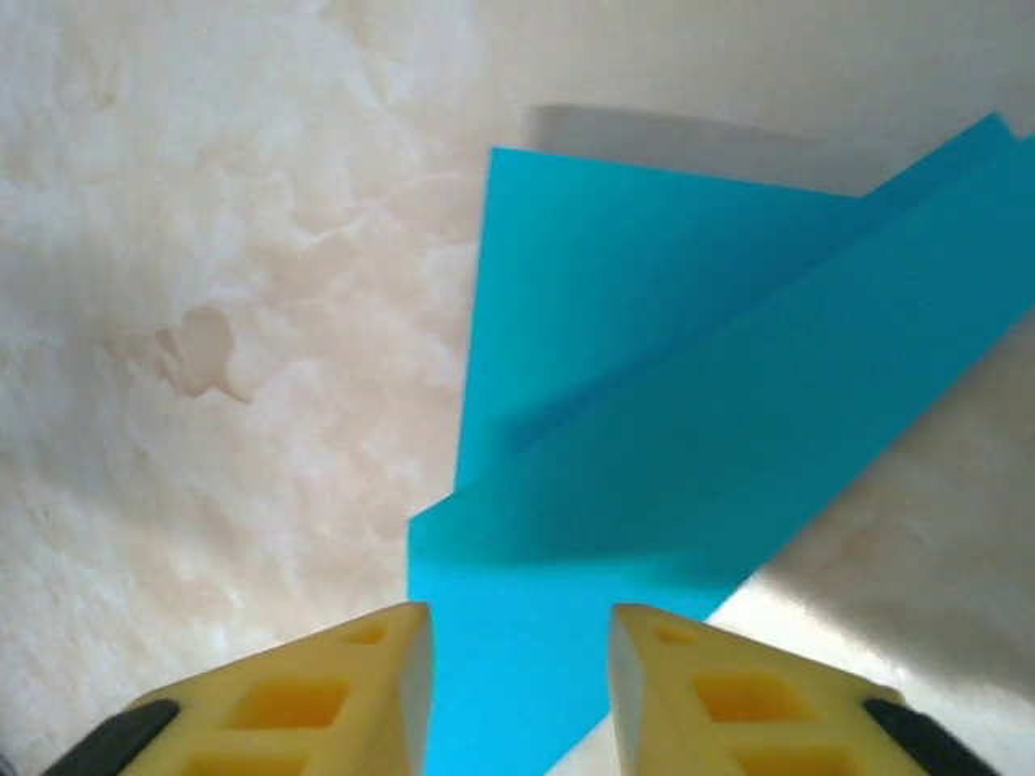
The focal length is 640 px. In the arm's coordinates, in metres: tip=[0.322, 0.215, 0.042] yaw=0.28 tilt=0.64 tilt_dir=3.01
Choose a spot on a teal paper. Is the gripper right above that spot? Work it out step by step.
Teal paper: pixel (684, 477)
Where the gripper would land: (559, 603)
Offset right in the picture ≈ 0.017 m
Offset up in the picture ≈ 0.023 m
Picture right, in the arm's axes = (cos(yaw), sin(yaw)) = (cos(0.28), sin(0.28)) = (0.961, 0.276)
Picture up, in the arm's axes = (-sin(yaw), cos(yaw)) = (-0.276, 0.961)
Move = offset right × picture right + offset up × picture up = 0.017 × (0.961, 0.276) + 0.023 × (-0.276, 0.961) = (0.010, 0.027) m
Goal = tip + move = (0.322, 0.215) + (0.010, 0.027) = (0.332, 0.242) m
Length of the move = √(0.010² + 0.027²) = 0.029 m
Lined up (within 0.02 m)? 0.029 ≥ 0.02, so no
